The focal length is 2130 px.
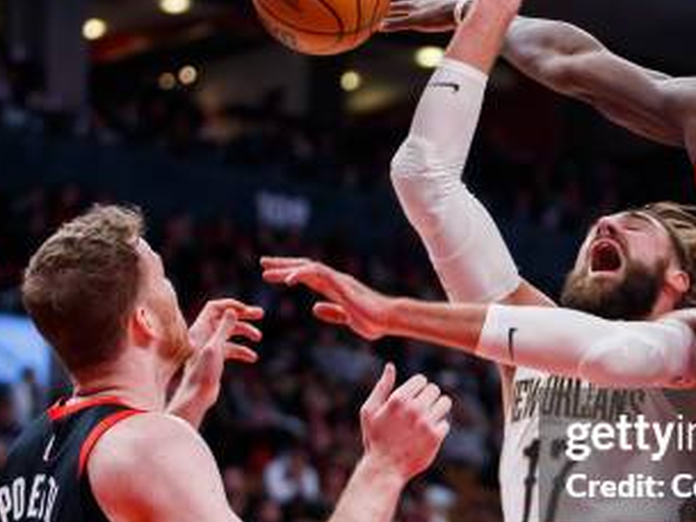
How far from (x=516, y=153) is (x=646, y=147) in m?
3.24

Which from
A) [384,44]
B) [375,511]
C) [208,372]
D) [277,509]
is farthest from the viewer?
[384,44]

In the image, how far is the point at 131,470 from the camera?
3.67m

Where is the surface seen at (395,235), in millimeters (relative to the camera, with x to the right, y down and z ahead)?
(527, -276, 23488)

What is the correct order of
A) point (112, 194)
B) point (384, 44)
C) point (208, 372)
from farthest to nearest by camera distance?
point (384, 44)
point (112, 194)
point (208, 372)

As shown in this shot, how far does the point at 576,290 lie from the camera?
17.0ft

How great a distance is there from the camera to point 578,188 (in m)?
26.7

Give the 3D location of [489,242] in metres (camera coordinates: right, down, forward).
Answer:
(0.33, -0.04, 5.03)

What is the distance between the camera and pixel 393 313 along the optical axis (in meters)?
4.21

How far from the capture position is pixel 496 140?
97.2 feet

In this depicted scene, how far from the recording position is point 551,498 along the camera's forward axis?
495 cm

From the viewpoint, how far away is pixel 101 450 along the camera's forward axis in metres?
3.75

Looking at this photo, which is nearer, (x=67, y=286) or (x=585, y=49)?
(x=67, y=286)

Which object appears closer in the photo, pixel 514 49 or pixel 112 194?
pixel 514 49

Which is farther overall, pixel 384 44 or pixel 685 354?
pixel 384 44

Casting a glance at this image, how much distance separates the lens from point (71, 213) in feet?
65.8

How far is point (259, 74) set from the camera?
28366 millimetres

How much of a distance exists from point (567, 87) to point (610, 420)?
31.4 inches

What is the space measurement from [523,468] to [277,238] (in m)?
17.1

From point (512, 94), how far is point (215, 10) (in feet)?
18.0

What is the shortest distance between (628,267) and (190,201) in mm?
17346

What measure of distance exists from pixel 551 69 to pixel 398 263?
17964 millimetres

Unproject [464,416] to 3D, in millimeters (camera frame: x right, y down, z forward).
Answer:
(1091, 1454, 19968)
